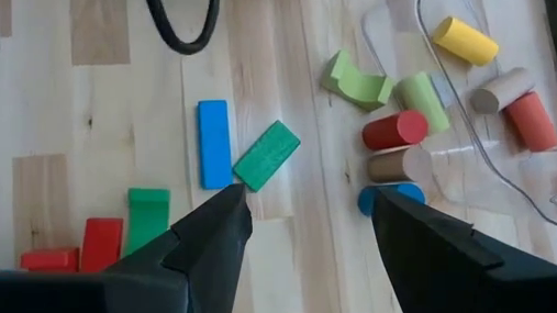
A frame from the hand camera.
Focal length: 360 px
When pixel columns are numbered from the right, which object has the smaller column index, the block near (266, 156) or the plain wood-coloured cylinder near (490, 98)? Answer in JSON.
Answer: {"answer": "the plain wood-coloured cylinder"}
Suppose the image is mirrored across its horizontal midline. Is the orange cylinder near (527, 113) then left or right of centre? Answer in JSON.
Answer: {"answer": "right"}
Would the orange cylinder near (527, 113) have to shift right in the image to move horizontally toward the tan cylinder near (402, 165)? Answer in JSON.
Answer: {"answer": "no"}
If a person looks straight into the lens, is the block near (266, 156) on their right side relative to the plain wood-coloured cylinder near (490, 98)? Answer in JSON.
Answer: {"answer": "yes"}
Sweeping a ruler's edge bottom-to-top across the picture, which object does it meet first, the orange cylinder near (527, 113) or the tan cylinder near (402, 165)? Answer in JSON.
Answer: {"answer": "the tan cylinder"}
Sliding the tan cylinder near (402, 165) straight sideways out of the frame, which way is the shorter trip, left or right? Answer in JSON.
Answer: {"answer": "right"}
